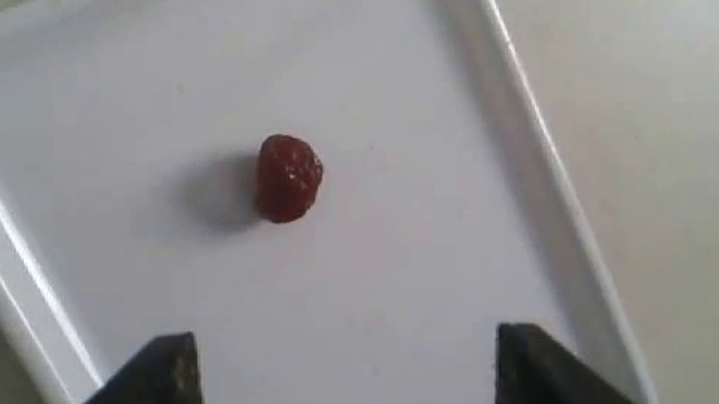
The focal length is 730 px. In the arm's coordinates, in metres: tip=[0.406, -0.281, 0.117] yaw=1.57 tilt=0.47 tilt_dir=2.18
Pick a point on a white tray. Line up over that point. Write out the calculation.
White tray: at (82, 131)
Where the gripper would land: (188, 251)
Error right in the picture ≈ -0.031 m
Error up in the picture ≈ 0.039 m
Picture right, in the arm's axes = (cos(yaw), sin(yaw)) = (cos(1.57), sin(1.57)) = (0.001, 1.000)
Picture up, in the arm's axes = (-sin(yaw), cos(yaw)) = (-1.000, 0.001)
Move = error right * picture right + error up * picture up = -0.031 * (0.001, 1.000) + 0.039 * (-1.000, 0.001) = (-0.039, -0.031) m
Target = tip + move = (0.406, -0.281) + (-0.039, -0.031) = (0.367, -0.312) m
Length of the move = sqrt((-0.039)^2 + (-0.031)^2) = 0.050 m
Lined up before the move (within 0.02 m)? 0.050 >= 0.02, so no
